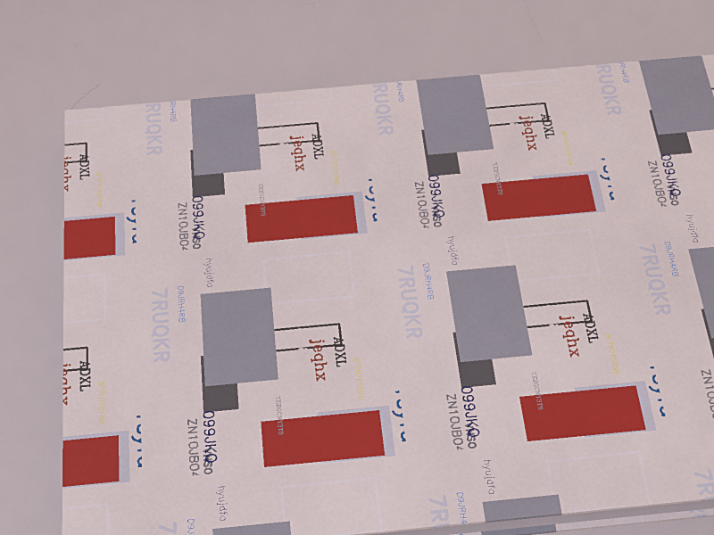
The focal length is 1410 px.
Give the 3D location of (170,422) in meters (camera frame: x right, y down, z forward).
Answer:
(-0.041, 0.034, 0.309)

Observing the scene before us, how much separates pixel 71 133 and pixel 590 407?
14.4cm

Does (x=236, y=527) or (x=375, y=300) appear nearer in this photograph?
(x=236, y=527)

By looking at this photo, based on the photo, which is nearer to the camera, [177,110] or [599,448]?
[599,448]

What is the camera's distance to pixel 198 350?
1.043 feet

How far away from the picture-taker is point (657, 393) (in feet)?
1.021

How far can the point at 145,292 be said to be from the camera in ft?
1.069

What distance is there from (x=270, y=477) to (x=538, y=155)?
10.5 centimetres

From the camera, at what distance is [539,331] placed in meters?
0.320

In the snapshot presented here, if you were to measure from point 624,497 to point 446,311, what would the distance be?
0.058m

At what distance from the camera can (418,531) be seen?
11.90 inches

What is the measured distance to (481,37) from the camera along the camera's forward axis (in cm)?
37.9

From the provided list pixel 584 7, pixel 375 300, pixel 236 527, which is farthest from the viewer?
pixel 584 7

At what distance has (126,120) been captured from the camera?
1.152 ft

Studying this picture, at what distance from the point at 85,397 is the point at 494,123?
121 mm

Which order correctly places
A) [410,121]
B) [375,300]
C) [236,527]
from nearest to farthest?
1. [236,527]
2. [375,300]
3. [410,121]

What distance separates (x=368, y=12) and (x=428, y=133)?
0.172 feet

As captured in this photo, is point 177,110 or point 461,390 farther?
point 177,110

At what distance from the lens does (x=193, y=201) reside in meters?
0.339

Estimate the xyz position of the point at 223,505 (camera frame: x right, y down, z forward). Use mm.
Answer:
(-28, 50, 299)

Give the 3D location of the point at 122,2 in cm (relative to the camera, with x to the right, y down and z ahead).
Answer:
(-6.4, -7.3, 38.6)

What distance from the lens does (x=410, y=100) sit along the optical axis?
0.354 metres

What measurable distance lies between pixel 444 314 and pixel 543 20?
0.337ft
